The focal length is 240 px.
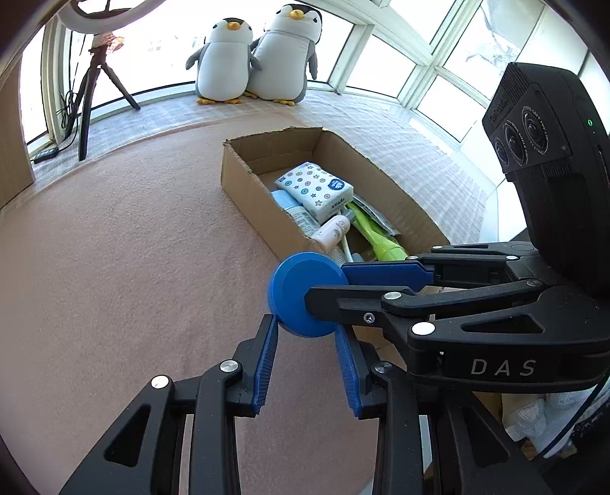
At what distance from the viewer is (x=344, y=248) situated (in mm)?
226

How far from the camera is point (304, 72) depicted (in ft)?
1.492

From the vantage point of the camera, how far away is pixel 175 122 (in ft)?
1.081

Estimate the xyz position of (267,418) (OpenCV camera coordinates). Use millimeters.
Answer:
(-32, 126, 153)

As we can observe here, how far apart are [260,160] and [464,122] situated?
1.448m

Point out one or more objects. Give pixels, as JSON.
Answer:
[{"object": "tripod", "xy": [90, 86]}]

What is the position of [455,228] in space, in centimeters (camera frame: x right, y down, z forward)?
(32.1, -6.8, 43.1)

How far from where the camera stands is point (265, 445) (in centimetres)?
13.9

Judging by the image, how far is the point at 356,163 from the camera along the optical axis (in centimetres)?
30.7

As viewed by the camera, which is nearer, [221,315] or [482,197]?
[221,315]

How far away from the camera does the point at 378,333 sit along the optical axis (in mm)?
181

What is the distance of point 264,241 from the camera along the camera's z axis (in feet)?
0.806

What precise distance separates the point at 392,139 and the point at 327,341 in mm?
628

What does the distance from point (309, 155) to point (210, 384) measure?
1.117 feet

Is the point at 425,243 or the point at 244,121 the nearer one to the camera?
the point at 425,243

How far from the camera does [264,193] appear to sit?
7.81 inches

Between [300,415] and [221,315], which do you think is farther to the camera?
[221,315]

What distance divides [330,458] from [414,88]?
1651 mm
